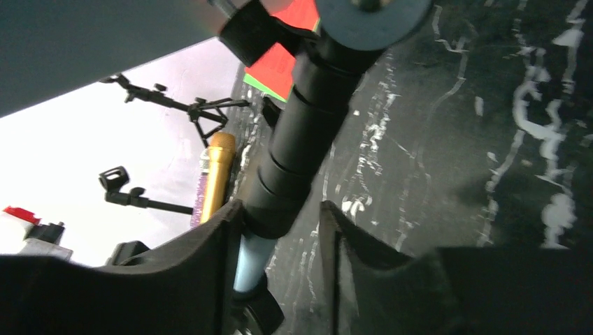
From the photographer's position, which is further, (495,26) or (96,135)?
(96,135)

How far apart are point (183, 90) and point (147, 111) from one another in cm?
9.5

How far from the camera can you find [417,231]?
161 mm

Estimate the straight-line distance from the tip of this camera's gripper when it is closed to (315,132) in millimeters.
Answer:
58

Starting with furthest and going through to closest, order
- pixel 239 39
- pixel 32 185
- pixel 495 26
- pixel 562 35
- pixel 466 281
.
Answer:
pixel 32 185, pixel 495 26, pixel 562 35, pixel 239 39, pixel 466 281

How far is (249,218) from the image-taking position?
0.128m

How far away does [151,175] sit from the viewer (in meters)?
0.698

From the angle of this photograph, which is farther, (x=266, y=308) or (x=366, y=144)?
(x=366, y=144)

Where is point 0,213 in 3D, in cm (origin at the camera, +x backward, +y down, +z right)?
(-17.8, 2.5, -17.5)

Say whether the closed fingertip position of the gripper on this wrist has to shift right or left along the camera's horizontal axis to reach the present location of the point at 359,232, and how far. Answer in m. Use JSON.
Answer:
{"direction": "right", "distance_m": 0.028}

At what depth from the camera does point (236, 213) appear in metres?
0.132

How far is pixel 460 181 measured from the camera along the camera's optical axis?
146 millimetres

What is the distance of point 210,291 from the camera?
0.315 ft

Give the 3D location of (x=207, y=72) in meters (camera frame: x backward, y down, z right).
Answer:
(-0.727, -0.235, -0.216)

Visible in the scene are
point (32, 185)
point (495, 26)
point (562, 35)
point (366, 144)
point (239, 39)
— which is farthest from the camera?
point (32, 185)

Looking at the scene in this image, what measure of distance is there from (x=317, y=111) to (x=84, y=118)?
709 mm

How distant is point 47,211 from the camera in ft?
2.041

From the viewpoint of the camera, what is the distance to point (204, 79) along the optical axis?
726 millimetres

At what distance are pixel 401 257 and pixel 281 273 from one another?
22.3cm

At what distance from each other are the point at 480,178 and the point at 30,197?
0.784 m

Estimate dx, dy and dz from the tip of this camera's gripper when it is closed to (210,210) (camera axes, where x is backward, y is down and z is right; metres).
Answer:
(-0.358, 0.049, -0.138)

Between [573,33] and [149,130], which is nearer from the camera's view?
[573,33]

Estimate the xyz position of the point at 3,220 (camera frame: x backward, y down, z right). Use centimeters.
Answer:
(-17.6, 2.9, -17.3)

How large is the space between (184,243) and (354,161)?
0.158m

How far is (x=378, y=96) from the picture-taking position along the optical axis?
0.717 feet

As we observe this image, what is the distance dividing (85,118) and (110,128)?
0.157 ft

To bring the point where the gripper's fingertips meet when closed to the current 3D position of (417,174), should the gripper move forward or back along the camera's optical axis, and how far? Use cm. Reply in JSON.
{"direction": "forward", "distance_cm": 2.1}
